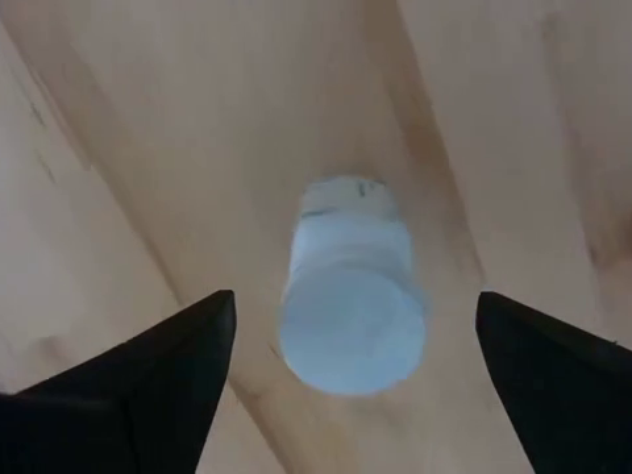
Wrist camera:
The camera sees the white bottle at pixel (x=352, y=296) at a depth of 106 millimetres.
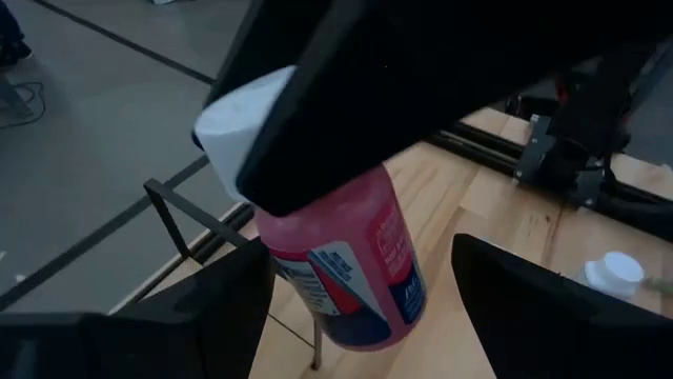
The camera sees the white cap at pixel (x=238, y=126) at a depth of 64 millimetres.
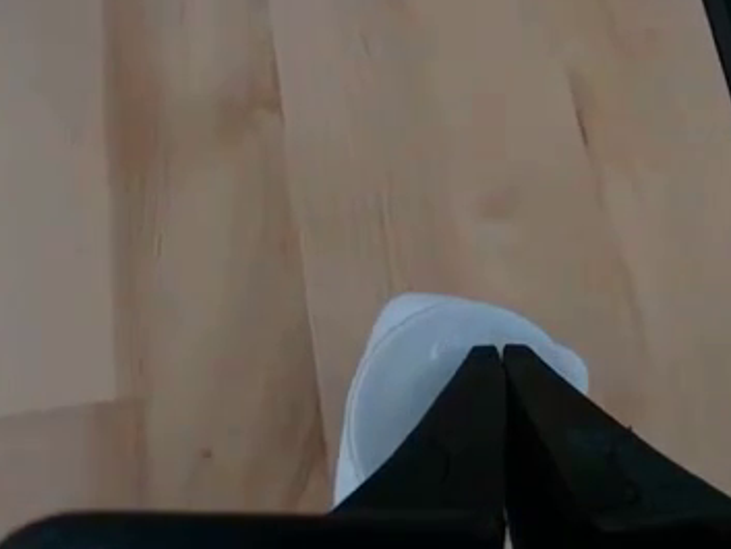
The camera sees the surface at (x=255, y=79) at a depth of 160 millimetres.
